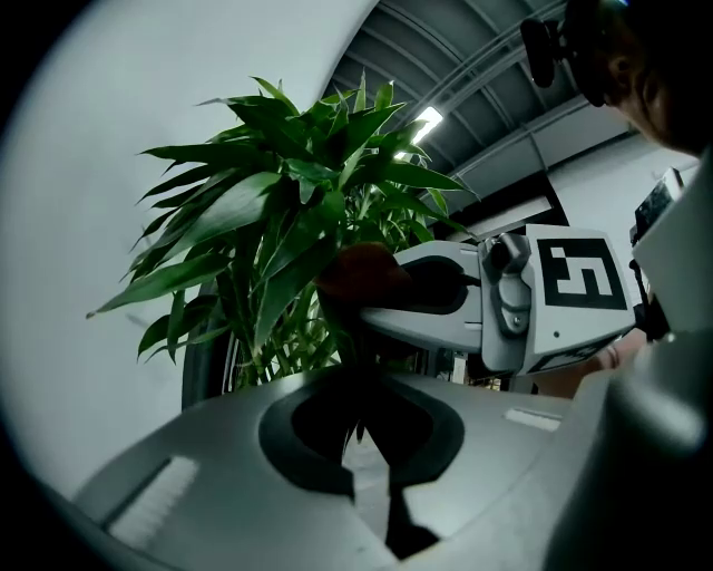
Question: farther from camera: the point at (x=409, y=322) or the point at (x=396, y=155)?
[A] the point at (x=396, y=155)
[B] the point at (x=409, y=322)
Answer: [A]

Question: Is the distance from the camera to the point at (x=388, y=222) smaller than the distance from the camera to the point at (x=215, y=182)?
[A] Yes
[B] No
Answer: [B]

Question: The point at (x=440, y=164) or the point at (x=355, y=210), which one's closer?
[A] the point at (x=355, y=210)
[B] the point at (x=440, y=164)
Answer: [A]

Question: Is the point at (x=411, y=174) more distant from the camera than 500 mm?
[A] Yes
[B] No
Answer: [B]

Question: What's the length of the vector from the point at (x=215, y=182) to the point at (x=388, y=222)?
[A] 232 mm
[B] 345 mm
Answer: [B]

